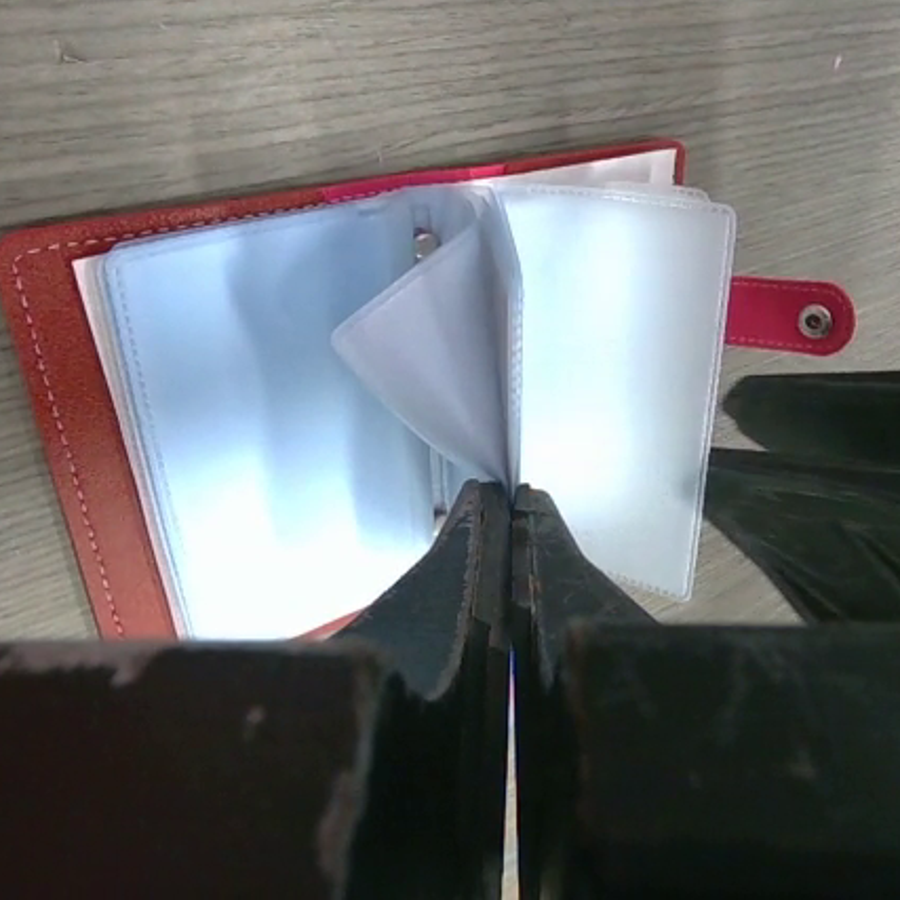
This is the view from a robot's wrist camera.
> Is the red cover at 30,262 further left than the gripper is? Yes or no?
Yes.
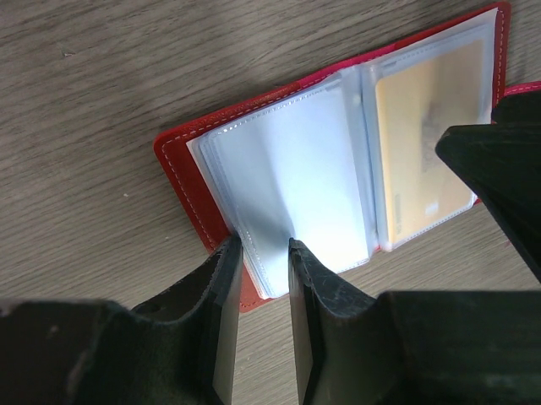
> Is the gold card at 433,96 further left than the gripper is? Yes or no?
No.
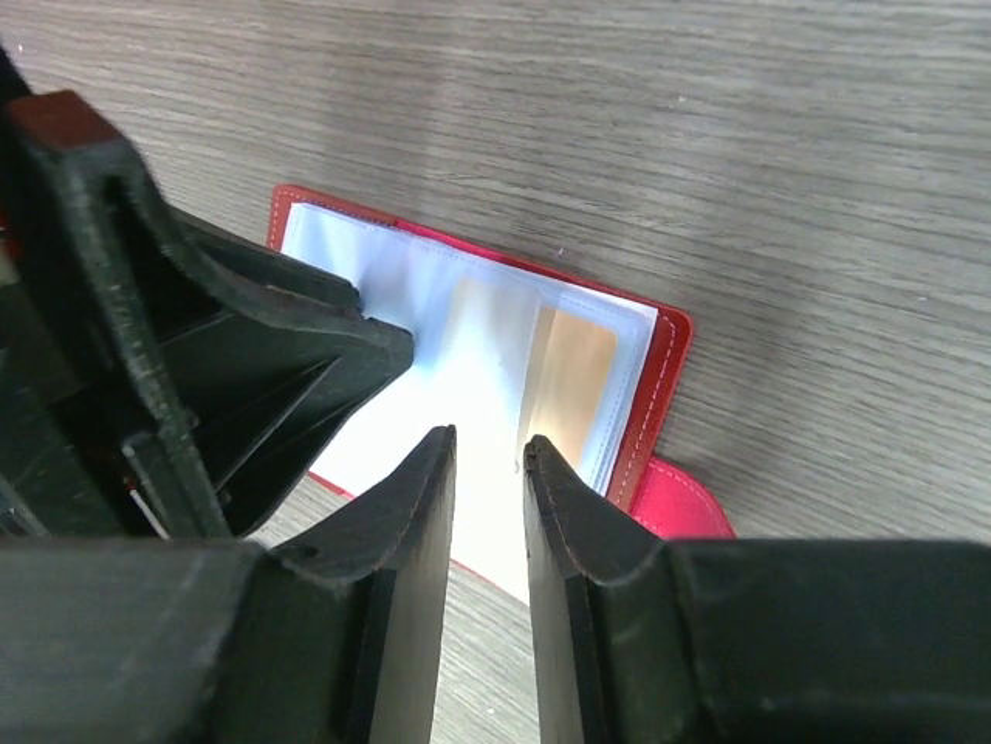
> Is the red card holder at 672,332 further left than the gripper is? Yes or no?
No.
